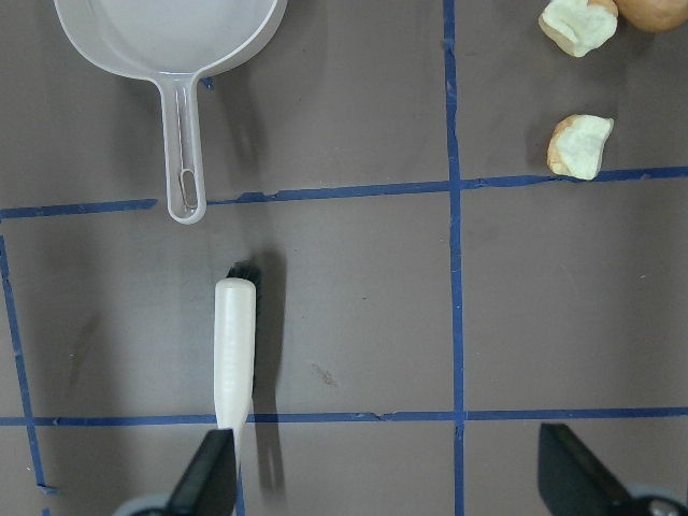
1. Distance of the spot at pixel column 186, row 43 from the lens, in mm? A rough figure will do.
486
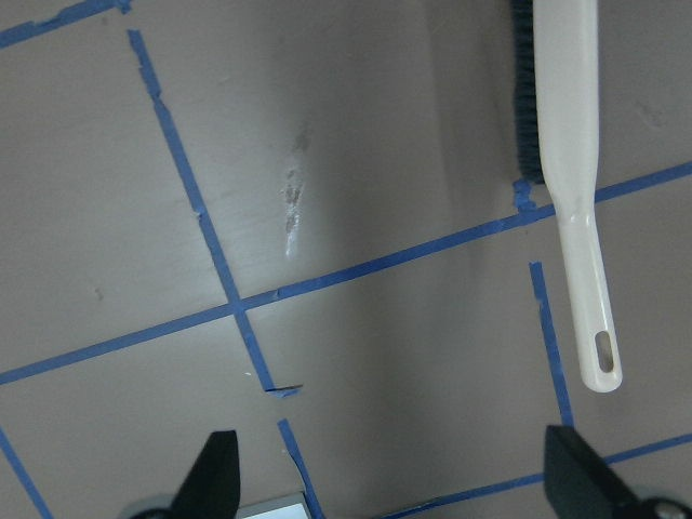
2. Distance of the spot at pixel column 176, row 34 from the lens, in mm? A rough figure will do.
350
